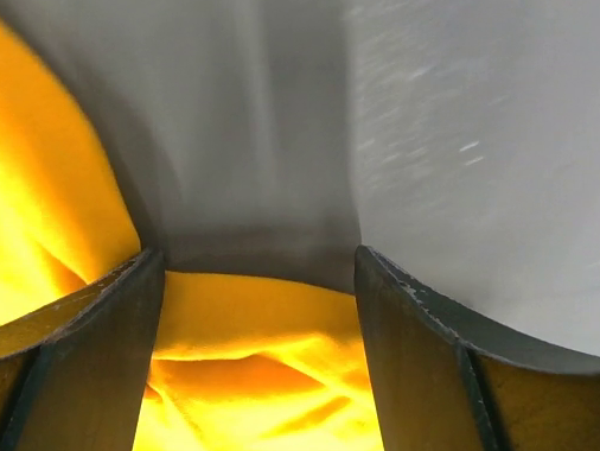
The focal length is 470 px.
- Is the orange cloth at <10, 213> right of the gripper or left of it?
A) right
B) left
- B
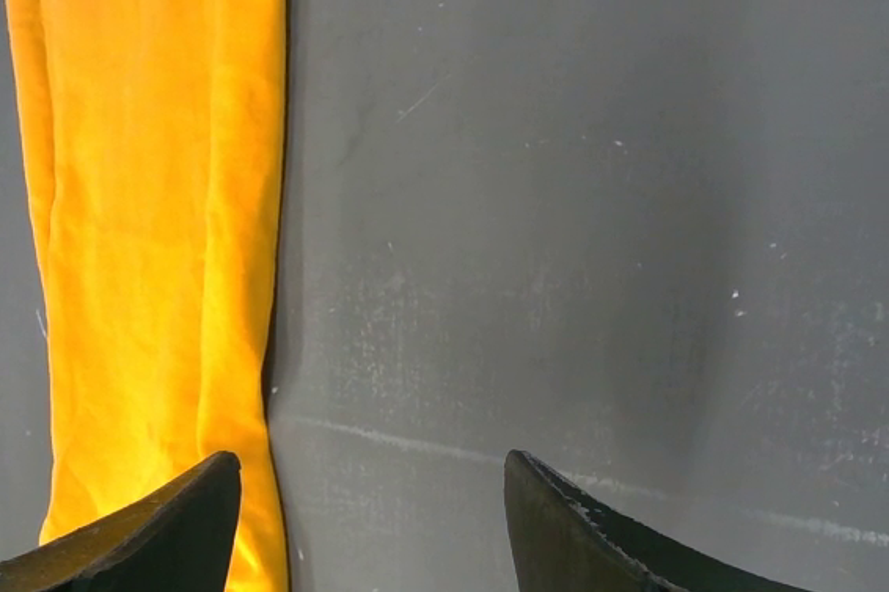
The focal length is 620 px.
- Is the orange cloth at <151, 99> right of the gripper or left of it?
A) right
B) left
- B
